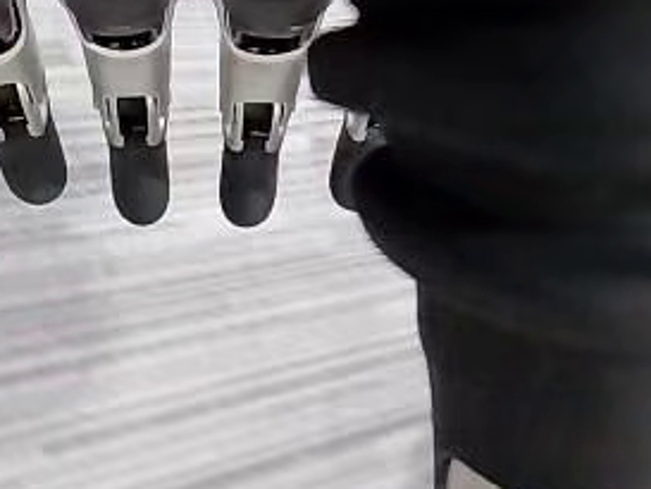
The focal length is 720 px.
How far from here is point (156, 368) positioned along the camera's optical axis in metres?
0.570

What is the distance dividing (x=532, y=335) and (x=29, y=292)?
0.525m

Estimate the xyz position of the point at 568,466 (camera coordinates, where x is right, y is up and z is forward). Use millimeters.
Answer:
(22, -20, 68)

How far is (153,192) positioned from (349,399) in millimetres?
490

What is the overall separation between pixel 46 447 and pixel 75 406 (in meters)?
0.038

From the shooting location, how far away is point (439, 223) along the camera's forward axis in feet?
0.220

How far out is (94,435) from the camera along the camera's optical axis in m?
0.531

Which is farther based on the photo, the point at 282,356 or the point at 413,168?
the point at 282,356

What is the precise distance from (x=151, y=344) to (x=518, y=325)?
538 mm

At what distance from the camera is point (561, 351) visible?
0.210 feet

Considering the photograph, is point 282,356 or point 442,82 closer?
point 442,82

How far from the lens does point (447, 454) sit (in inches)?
3.06

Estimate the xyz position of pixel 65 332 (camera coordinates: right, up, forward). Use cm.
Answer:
(-20.1, -6.6, 53.7)

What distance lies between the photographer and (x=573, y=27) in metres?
0.053

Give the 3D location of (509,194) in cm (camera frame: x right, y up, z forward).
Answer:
(1.4, 0.3, 6.2)

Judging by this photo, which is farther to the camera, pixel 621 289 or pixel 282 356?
pixel 282 356

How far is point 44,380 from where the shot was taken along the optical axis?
0.520 meters

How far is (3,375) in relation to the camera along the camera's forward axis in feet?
1.654

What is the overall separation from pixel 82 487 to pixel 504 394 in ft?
1.713

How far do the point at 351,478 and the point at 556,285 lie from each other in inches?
24.57

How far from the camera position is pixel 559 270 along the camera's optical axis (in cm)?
6.1
